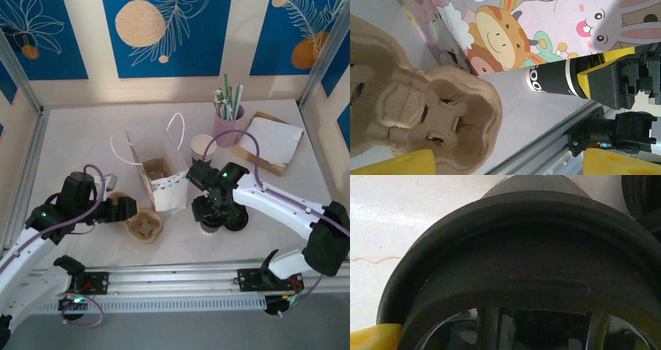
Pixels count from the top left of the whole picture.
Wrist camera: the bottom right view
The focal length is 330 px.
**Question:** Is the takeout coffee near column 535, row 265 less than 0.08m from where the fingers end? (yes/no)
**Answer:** Yes.

